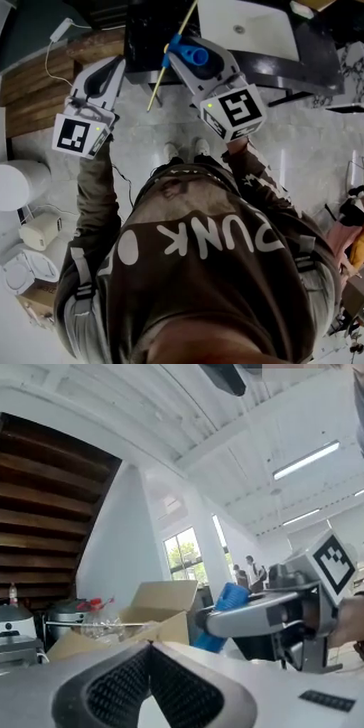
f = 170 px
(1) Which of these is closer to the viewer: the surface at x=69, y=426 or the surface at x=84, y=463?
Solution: The surface at x=69, y=426
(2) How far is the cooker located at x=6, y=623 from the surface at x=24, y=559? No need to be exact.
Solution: Around 105 centimeters
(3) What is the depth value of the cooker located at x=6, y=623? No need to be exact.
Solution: Around 72 centimeters
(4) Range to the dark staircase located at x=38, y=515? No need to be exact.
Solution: Around 141 centimeters
